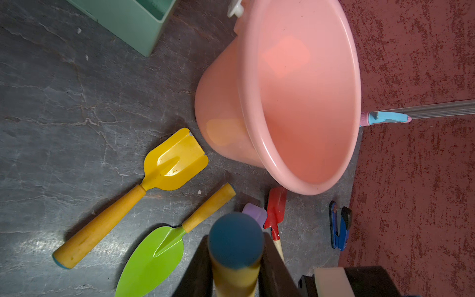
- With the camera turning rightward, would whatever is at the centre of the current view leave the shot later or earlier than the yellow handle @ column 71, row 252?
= later
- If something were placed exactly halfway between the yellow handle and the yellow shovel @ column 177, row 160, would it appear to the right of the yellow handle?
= yes
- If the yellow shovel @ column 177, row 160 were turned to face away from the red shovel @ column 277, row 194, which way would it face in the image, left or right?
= left
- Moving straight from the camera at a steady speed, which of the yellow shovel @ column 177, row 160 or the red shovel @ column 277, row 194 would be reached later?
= the red shovel
